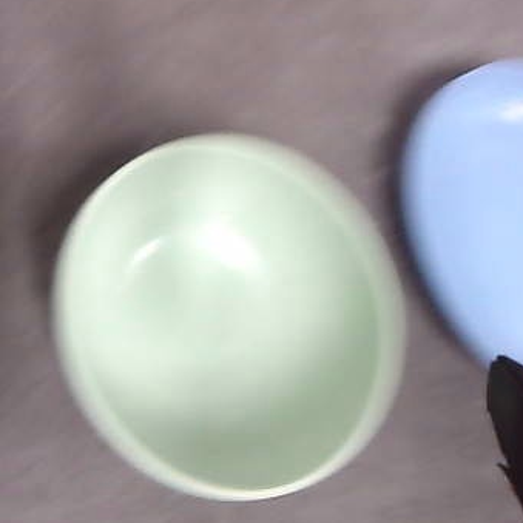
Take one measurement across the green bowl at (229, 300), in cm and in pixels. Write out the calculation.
True span ≈ 14.3 cm
Edge pixels: (229, 134), (229, 499)
Span in pixels = 499 - 134 = 365 px
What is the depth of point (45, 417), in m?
0.281
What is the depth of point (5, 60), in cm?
32.1
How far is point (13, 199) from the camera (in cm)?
30.3
